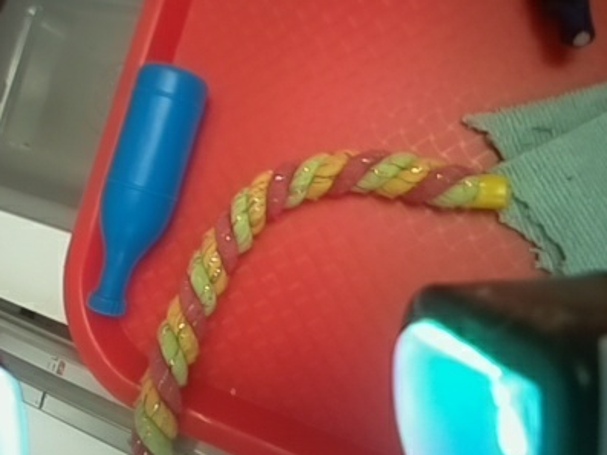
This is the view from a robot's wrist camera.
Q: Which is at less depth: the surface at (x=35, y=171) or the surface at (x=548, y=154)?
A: the surface at (x=548, y=154)
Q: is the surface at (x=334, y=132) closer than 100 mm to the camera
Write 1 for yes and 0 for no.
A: 0
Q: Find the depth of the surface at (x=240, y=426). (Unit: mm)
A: 201 mm
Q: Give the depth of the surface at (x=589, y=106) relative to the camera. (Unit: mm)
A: 205 mm
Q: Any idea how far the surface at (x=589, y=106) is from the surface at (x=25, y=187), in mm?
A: 258 mm
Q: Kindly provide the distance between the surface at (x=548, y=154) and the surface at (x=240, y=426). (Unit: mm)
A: 155 mm
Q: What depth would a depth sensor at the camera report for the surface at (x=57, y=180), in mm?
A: 244 mm
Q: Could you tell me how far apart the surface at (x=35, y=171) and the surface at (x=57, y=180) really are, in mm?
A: 15 mm
